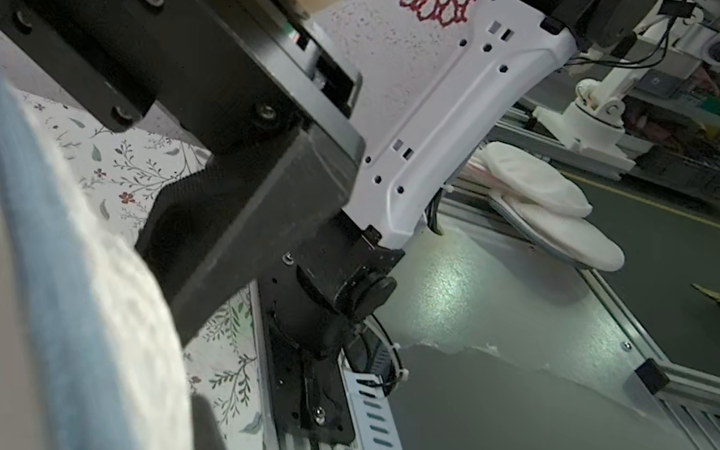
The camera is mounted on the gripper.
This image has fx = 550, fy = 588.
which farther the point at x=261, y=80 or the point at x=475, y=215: the point at x=475, y=215
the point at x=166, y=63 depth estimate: 13.3 cm
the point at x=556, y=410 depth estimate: 70.9 cm
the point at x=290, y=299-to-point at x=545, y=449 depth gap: 11.8 cm
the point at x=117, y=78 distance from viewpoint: 13.8 cm
